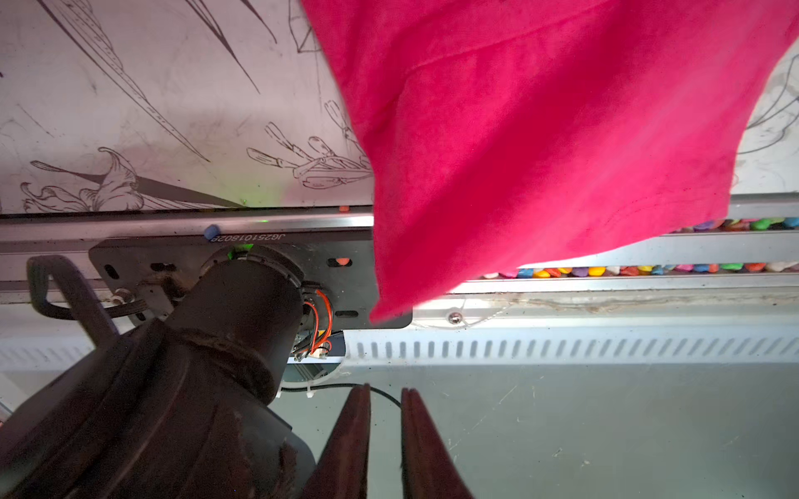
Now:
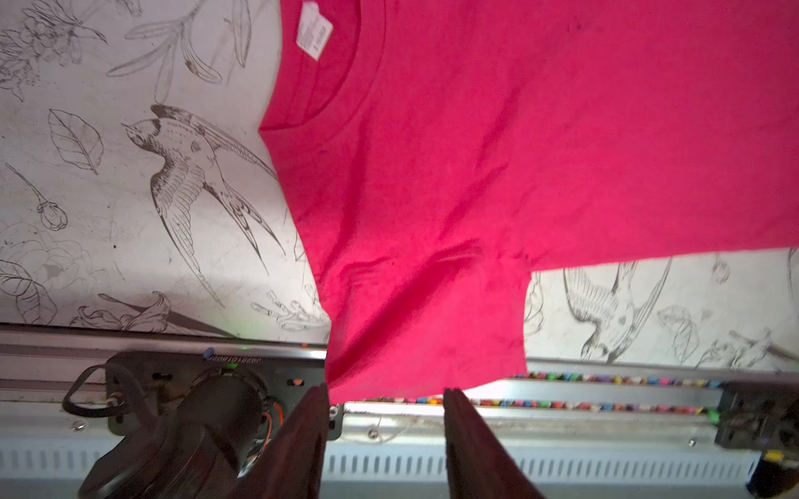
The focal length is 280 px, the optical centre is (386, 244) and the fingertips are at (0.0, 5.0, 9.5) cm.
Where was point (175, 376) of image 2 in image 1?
[179, 265]
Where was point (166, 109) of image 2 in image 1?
out of view
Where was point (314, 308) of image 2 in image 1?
[348, 146]
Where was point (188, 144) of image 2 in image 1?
out of view
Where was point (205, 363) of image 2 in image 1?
[210, 245]
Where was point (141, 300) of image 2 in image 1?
[90, 164]
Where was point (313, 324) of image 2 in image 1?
[351, 174]
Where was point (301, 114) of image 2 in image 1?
out of view
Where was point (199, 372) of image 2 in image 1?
[205, 258]
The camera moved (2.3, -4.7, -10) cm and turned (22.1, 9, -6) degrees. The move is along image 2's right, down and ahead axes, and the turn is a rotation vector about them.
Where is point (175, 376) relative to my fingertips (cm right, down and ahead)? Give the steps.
In image 1: (179, 265)
Lens distortion: small
With the camera's turn undone = (179, 265) rotated by (-22.1, -9, 6) degrees = (65, 364)
Parallax in x = 65 − 175 = -110 px
Pixels from centre = 65 − 386 = -321 px
Depth = (focal length × move right − pixels from centre × move ahead) ÷ parallax = (280 × 2.3 − (-321) × (-10)) ÷ (-110) = (644 − 3210) ÷ (-110) = -2566 ÷ (-110) = 23.3 cm
Right of the camera ≈ -17.5 cm
Down from the camera ≈ 10.4 cm
Offset = (right, down, depth) − fingertips = (-17.5, 10.4, 23.3) − (0.0, 5.0, 9.5) = (-17.5, 5.4, 13.8) cm
Between the fingers? no
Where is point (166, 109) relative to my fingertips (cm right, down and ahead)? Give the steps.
In image 1: out of view, so can't triangulate
Depth ≈ 21.3 cm
Right of the camera ≈ -16.7 cm
Down from the camera ≈ -9.6 cm
Offset = (right, down, depth) − fingertips = (-16.7, -9.6, 21.3) − (0.0, 5.0, 9.5) = (-16.7, -14.6, 11.8) cm
Between the fingers? no
